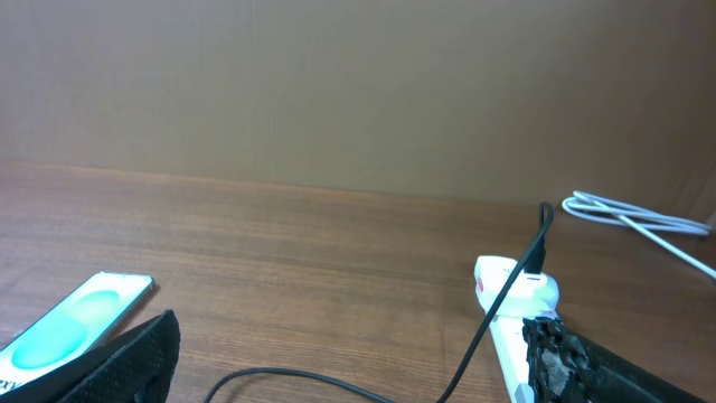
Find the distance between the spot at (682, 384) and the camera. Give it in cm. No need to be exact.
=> 31 cm
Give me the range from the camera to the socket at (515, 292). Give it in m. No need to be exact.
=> 0.33 m
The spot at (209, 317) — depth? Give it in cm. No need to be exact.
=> 35 cm
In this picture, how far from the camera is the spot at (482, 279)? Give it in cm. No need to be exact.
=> 36 cm
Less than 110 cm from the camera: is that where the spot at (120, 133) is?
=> yes
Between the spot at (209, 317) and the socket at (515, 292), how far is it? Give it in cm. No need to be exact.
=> 29 cm
